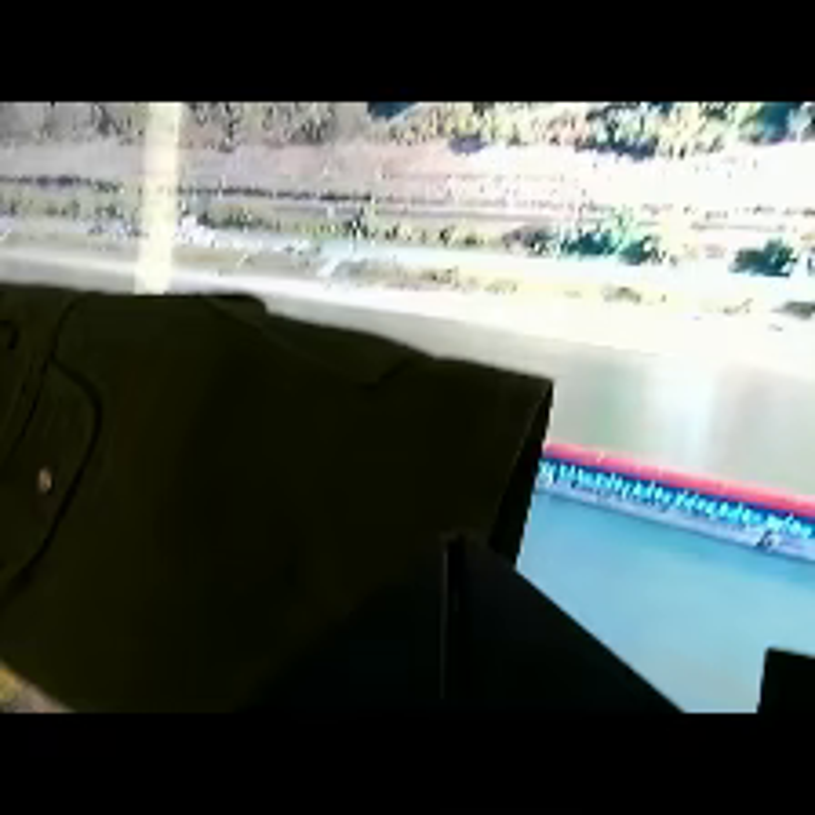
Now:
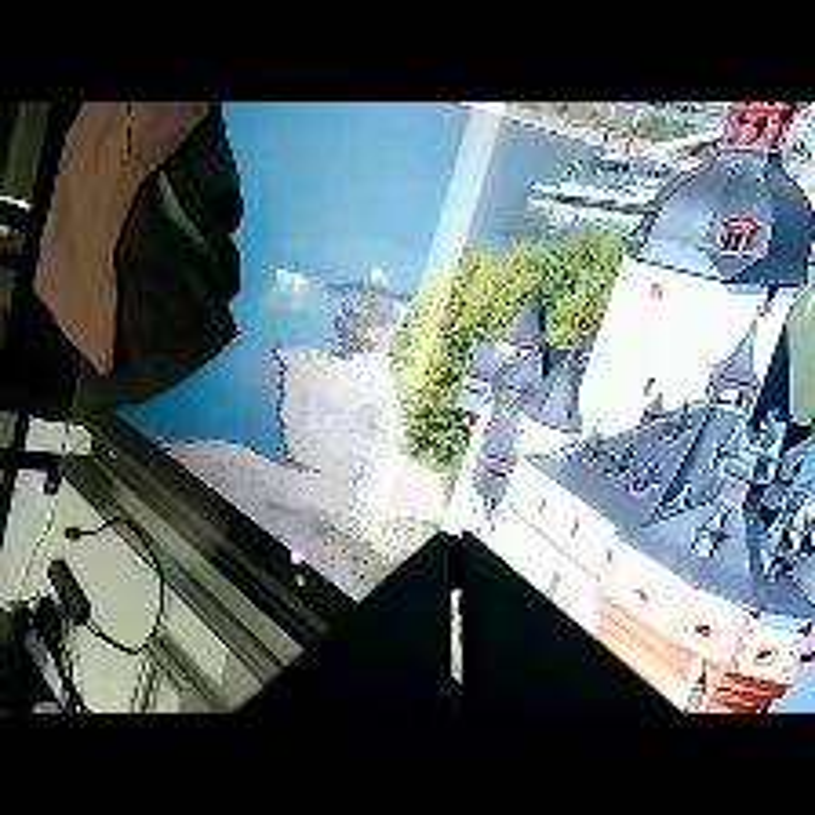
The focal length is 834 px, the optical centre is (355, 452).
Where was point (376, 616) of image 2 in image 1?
on the gripper
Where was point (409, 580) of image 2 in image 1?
on the gripper
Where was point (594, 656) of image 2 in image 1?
on the gripper
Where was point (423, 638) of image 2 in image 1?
on the gripper
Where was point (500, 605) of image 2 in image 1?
on the gripper
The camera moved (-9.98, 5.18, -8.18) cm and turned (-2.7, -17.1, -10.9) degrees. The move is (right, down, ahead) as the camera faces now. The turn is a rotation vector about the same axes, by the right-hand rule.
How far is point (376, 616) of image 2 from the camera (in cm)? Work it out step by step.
Same point in image 1: it moves with the camera, so can't triangulate
Depth by eye: about 12.5 cm
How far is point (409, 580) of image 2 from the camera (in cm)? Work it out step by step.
Same point in image 1: it moves with the camera, so can't triangulate
Depth by eye: about 14.0 cm
